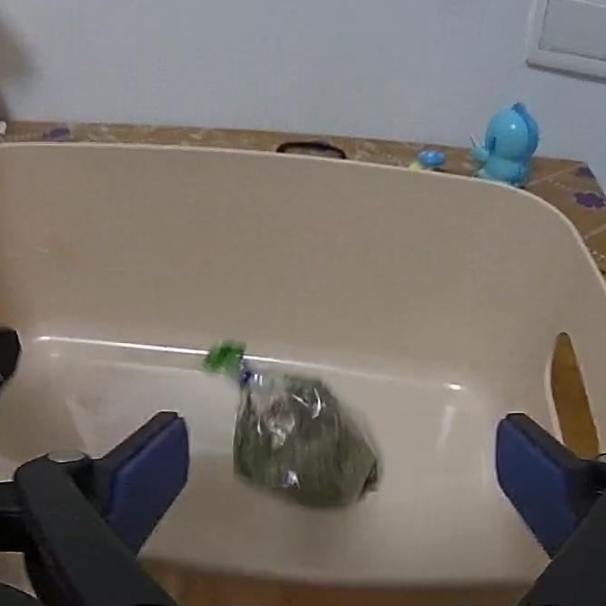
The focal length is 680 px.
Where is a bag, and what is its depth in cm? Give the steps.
Position in the image: (302, 440)
Edges: (262, 486), (310, 377)
Span in pixels = √((310 - 262)² + (486 - 377)²) = 119 px
Physical span ≈ 5.5 cm
Distance from the camera = focal length × physical span / span in pixels = 680 × 5.5 / 119 = 31.4 cm
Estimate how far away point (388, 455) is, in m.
0.315
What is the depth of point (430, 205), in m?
0.312
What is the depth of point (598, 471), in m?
0.098
